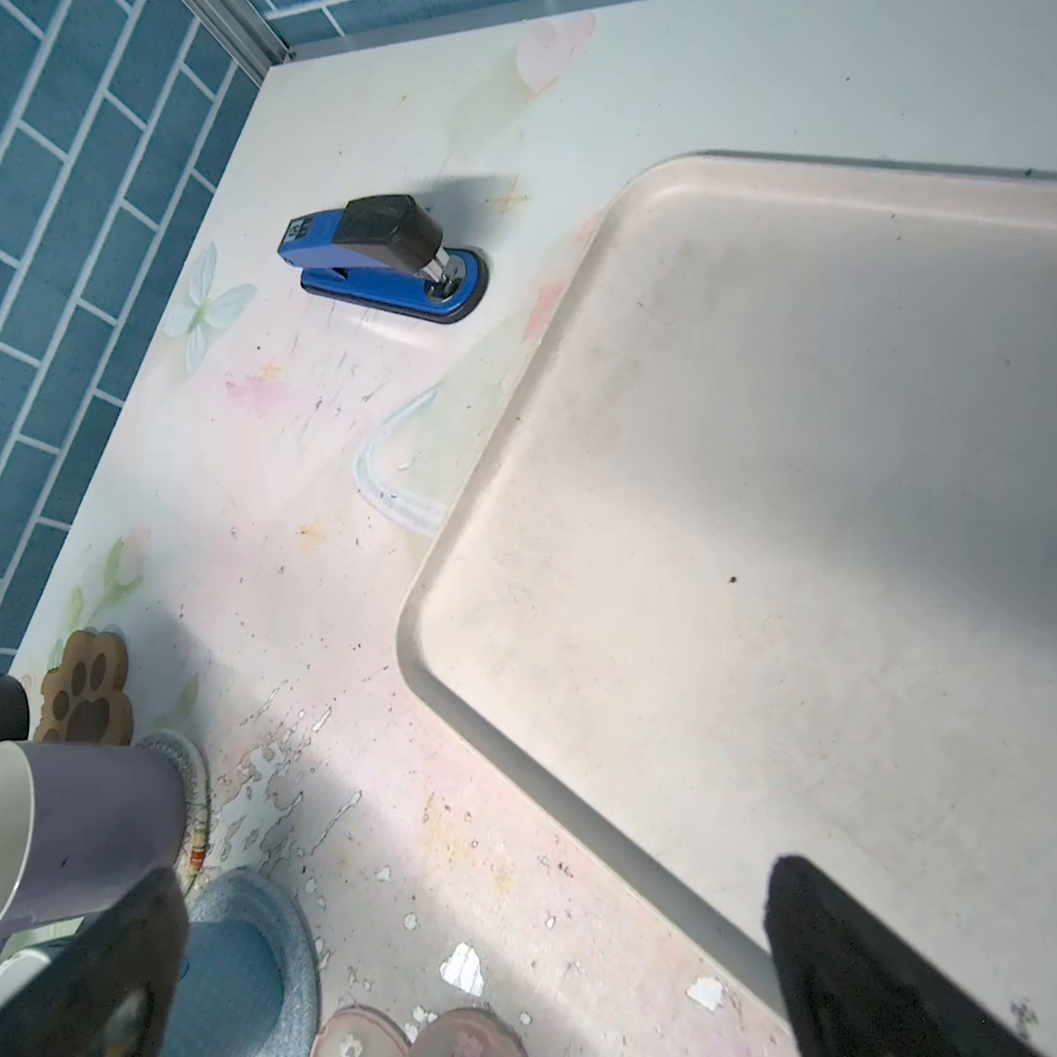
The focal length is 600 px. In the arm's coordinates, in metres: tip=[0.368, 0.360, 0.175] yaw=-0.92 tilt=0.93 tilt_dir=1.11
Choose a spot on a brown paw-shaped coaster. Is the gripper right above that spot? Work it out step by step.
Brown paw-shaped coaster: pixel (87, 706)
Where the gripper would land: (682, 822)
Error right in the picture ~ -0.417 m
Error up in the picture ~ 0.062 m
Picture right, in the arm's axes = (cos(yaw), sin(yaw)) = (cos(-0.92), sin(-0.92)) = (0.606, -0.796)
Picture up, in the arm's axes = (-sin(yaw), cos(yaw)) = (0.796, 0.606)
Move = error right * picture right + error up * picture up = -0.417 * (0.606, -0.796) + 0.062 * (0.796, 0.606) = (-0.203, 0.370) m
New position = tip + move = (0.368, 0.360) + (-0.203, 0.370) = (0.165, 0.730) m
Distance to move = sqrt((-0.203)**2 + 0.370**2) = 0.422 m
Lined up (within 0.02 m)? 0.422 >= 0.02, so no
